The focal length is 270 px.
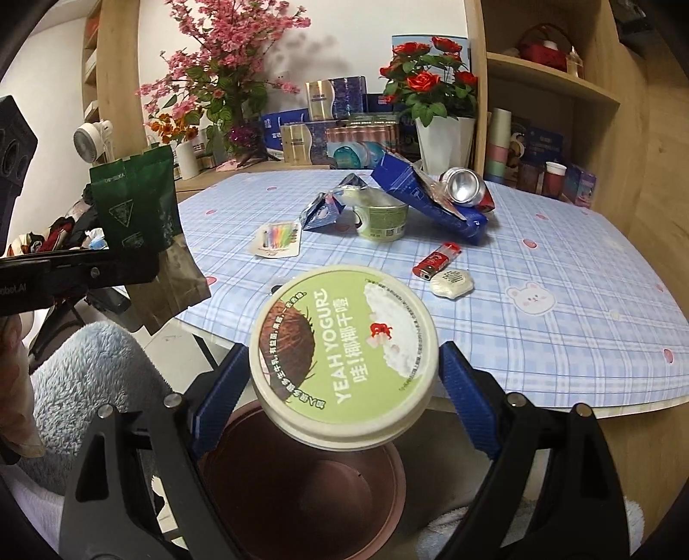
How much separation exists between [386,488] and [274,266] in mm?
342

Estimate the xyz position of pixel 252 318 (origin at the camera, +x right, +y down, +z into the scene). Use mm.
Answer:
(-92, 43, 253)

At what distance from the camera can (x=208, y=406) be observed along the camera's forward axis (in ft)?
0.230

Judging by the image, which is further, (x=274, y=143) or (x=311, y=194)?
(x=274, y=143)

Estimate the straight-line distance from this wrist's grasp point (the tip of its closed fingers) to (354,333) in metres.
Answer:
0.024

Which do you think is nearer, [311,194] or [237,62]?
[311,194]

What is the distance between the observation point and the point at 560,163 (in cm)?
64.6

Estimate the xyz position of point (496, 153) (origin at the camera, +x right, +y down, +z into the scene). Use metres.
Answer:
(0.400, -0.325, 0.566)

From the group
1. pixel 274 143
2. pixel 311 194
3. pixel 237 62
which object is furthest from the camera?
pixel 274 143

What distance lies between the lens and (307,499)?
382mm

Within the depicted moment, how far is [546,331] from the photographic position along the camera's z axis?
0.662 ft

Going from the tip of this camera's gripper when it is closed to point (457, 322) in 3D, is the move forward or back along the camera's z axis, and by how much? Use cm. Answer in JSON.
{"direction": "forward", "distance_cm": 9.8}

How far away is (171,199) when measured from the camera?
12.4cm

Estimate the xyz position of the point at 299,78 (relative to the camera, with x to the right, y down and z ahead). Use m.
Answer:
(-0.203, -0.871, 0.916)

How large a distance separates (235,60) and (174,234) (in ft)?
3.537

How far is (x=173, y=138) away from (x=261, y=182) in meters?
0.855

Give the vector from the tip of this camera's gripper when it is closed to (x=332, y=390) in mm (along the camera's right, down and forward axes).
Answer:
(-6, 6, -36)

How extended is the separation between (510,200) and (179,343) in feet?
3.729

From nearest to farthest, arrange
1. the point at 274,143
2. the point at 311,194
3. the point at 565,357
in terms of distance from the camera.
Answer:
the point at 565,357
the point at 311,194
the point at 274,143

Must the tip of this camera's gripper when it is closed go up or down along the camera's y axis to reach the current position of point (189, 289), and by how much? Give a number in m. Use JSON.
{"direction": "up", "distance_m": 0.029}

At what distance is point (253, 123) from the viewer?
1010 millimetres

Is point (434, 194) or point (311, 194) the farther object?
point (311, 194)

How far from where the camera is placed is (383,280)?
12.7 centimetres

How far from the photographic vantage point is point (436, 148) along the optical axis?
0.615 metres

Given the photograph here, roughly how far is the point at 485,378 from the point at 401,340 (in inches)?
1.51

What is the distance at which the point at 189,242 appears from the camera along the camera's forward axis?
1.329 ft

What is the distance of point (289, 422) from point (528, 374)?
0.195m
